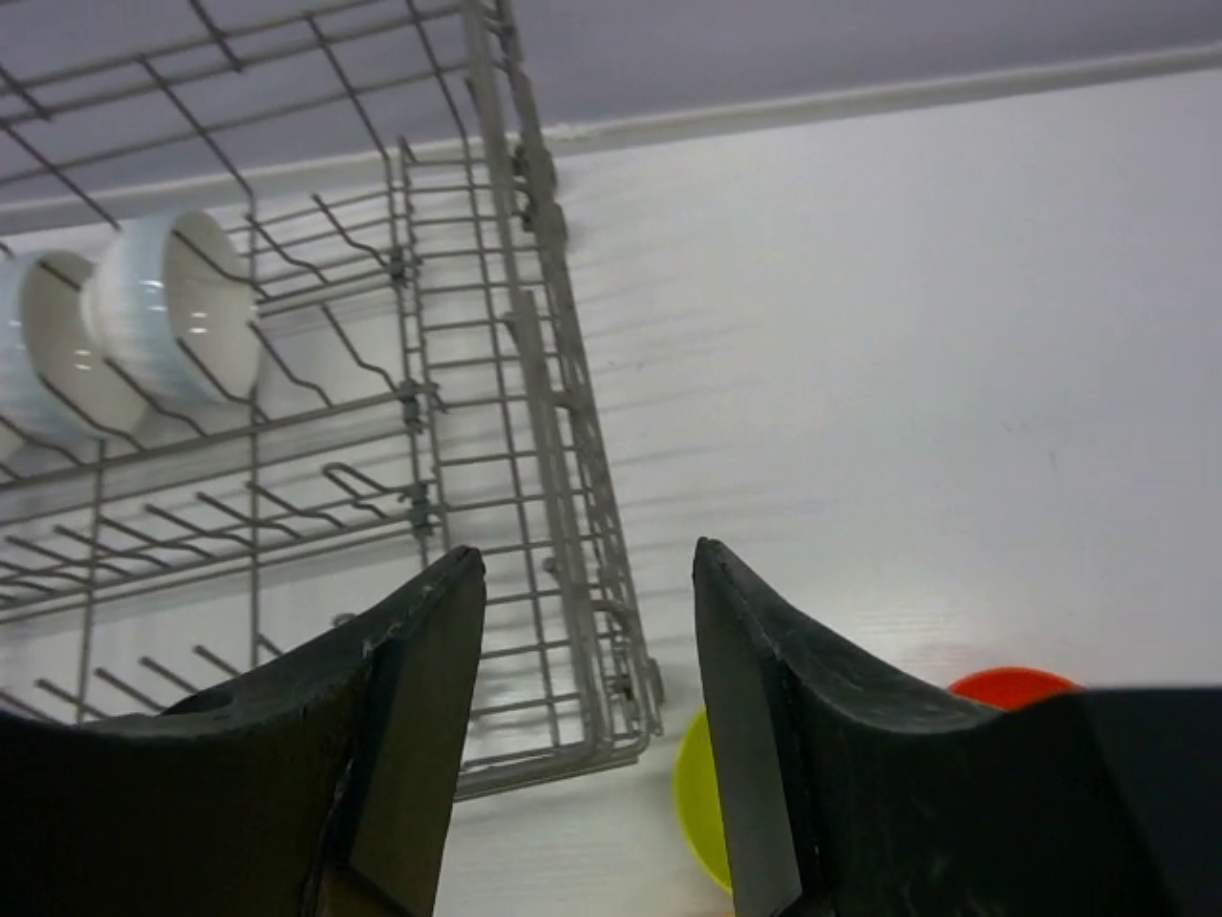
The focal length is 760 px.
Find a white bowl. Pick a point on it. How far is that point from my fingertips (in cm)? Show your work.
Where the fingertips would meet: at (588, 561), depth ≈ 14.9 cm
White bowl: at (159, 295), depth ≈ 40.2 cm
Ahead = object depth - fingertip depth = 40.2 - 14.9 = 25.3 cm
Right of the fingertips ≈ -24.0 cm
Down from the fingertips ≈ -11.0 cm
Straight-line distance = √(ahead² + right² + down²) = √(25.3² + (-24.0)² + (-11.0)²) = 36.6 cm
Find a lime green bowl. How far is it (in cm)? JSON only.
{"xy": [697, 807], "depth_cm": 38.4}
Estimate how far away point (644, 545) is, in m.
0.470
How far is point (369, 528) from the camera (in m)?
0.465
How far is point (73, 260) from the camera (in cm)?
46.3
